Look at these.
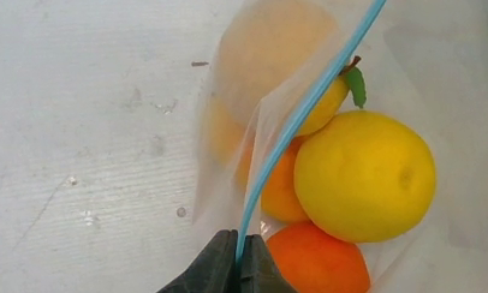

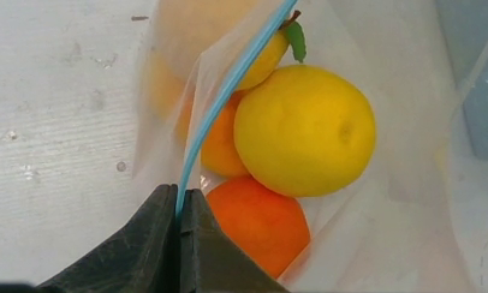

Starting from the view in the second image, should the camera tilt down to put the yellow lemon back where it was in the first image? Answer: No
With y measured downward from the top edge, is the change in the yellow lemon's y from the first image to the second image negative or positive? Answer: Negative
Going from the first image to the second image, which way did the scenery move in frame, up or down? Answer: Up
